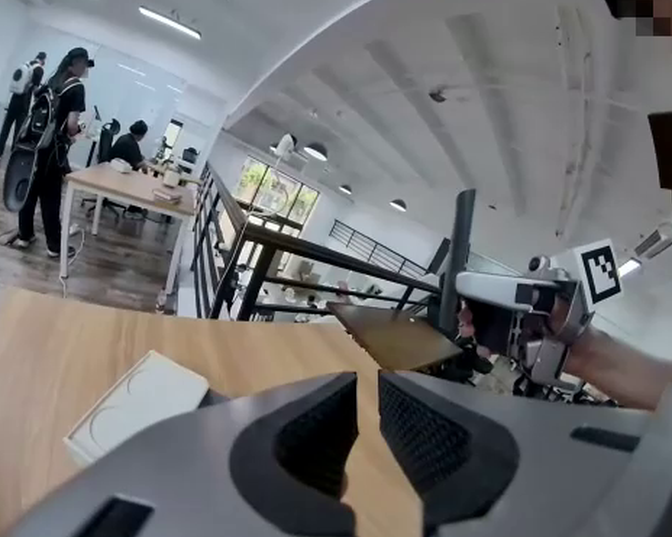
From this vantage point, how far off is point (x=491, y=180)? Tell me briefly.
Roughly 3.89 meters.
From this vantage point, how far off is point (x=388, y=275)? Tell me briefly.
Roughly 1.65 meters.
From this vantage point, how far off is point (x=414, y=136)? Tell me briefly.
Roughly 4.04 meters.
